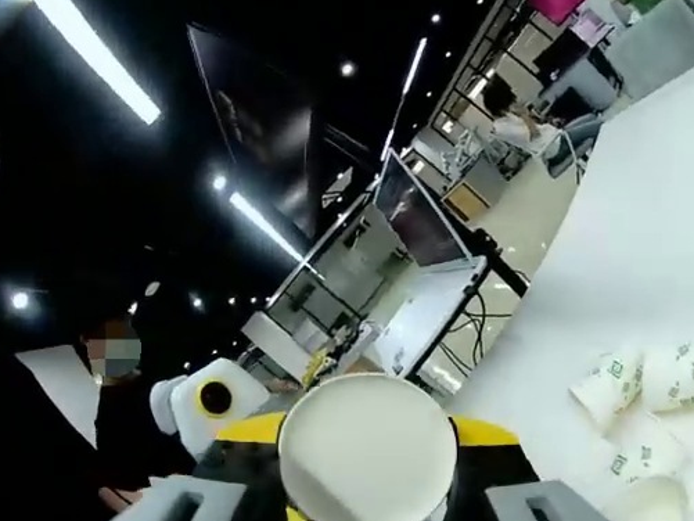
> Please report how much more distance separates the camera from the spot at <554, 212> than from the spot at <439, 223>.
About 165.4 cm
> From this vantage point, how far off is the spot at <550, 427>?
About 24.8 cm
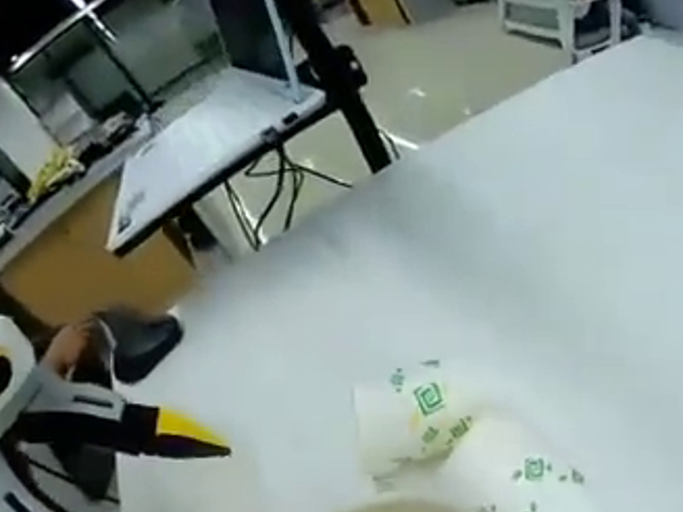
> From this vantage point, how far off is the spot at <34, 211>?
About 167.3 cm
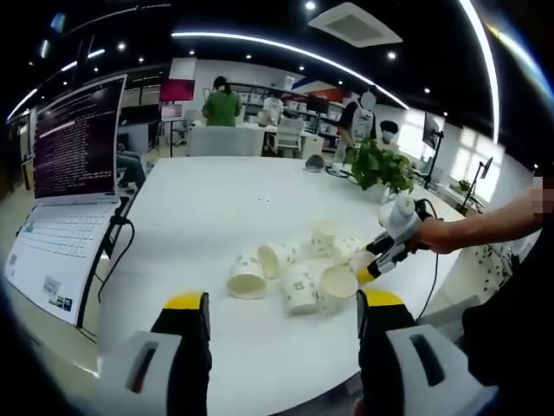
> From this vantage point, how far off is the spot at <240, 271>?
About 30.6 cm
